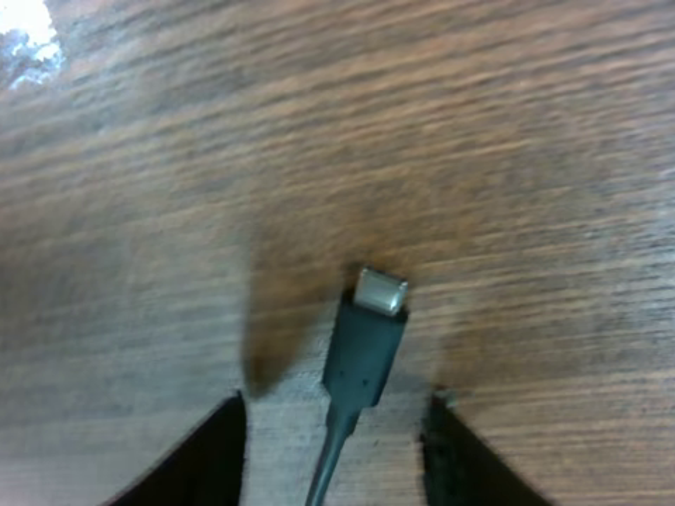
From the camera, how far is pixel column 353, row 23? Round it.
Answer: 6 cm
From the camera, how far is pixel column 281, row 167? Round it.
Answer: 7 cm
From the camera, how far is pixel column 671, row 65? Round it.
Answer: 6 cm
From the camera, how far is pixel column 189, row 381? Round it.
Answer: 10 cm
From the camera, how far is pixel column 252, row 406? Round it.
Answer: 10 cm
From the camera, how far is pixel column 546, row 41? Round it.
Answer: 6 cm
